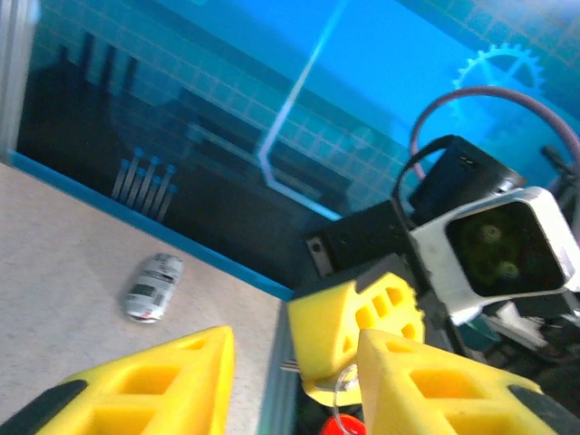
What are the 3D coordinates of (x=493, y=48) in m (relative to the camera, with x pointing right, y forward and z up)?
(0.340, 0.583, 0.281)

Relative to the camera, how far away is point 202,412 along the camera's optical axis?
0.066 m

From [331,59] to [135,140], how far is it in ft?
1.373

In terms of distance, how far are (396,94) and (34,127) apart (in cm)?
73.0

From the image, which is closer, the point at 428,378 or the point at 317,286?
the point at 428,378

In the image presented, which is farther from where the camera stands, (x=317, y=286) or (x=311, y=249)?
(x=311, y=249)

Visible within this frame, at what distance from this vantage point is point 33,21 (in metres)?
0.633

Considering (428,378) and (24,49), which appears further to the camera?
(24,49)

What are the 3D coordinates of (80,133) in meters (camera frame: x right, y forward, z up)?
(-0.434, 0.724, 0.172)

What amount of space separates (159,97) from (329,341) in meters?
0.663

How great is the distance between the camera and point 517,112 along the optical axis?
0.623 metres

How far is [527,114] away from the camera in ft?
2.042

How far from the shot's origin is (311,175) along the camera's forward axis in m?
0.713

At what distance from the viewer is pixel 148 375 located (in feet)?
0.236

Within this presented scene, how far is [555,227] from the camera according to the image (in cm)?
14.3

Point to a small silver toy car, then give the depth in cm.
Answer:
(155, 288), 58.1 cm

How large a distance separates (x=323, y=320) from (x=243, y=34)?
59.9 centimetres

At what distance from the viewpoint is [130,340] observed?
529mm
